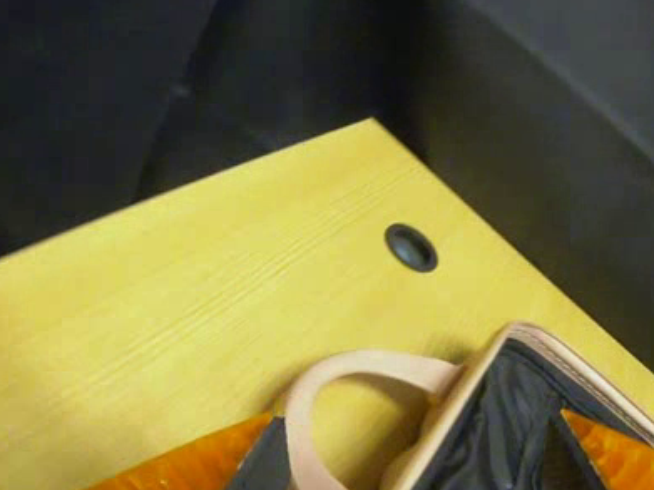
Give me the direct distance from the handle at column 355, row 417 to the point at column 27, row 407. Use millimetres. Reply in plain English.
It's about 172 mm.
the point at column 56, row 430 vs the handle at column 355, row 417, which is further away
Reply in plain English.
the handle at column 355, row 417
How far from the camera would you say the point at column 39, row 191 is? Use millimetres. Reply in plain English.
Its depth is about 643 mm.
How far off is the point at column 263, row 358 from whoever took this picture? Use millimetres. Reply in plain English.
Somewhere near 285 mm.
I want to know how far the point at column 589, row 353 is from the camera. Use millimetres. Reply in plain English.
Roughly 450 mm from the viewpoint.
